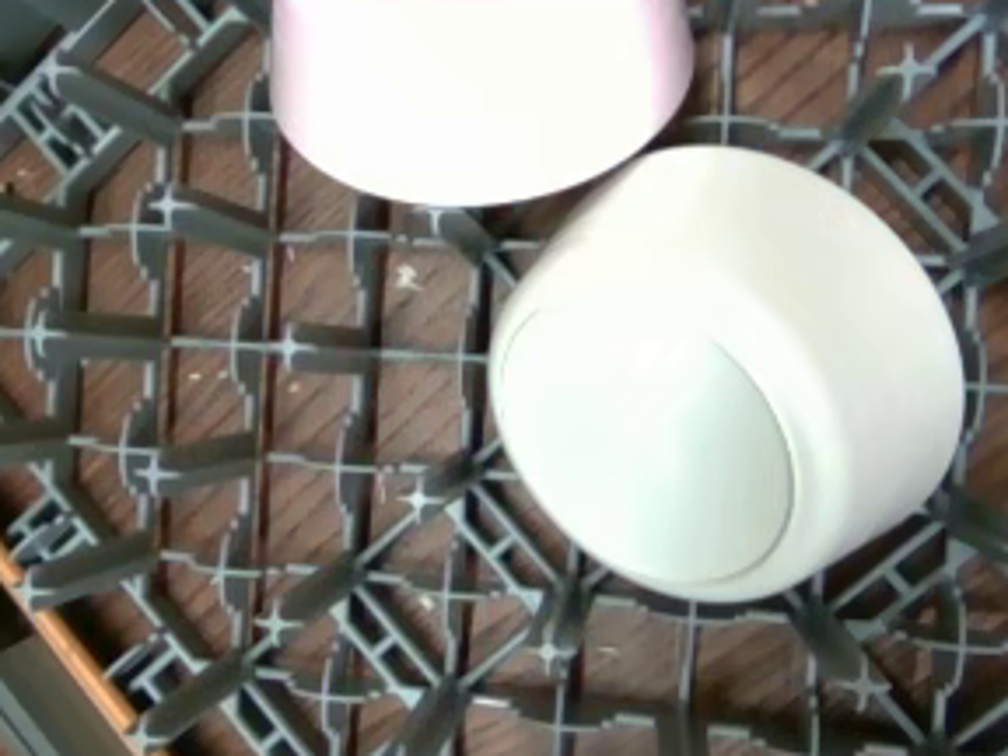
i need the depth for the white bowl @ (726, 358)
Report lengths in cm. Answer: About 24.8 cm.
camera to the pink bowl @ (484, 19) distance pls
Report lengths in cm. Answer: Roughly 26.4 cm from the viewpoint.
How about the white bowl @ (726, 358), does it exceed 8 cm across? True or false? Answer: true
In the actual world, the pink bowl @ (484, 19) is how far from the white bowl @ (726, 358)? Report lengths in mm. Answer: About 96 mm.
